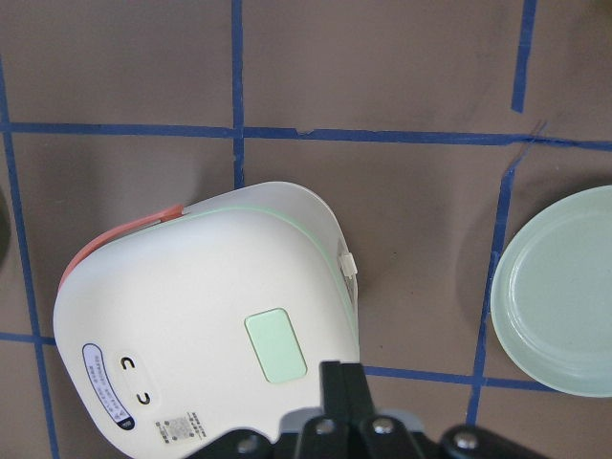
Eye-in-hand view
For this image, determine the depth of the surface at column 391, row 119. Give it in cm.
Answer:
39.1 centimeters
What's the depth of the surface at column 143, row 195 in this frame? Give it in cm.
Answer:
44.1 centimeters
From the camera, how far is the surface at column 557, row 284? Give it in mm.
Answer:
402 millimeters
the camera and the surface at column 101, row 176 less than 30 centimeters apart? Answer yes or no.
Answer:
no
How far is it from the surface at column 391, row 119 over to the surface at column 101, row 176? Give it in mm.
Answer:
289 millimeters
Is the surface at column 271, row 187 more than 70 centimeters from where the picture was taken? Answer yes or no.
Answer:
no
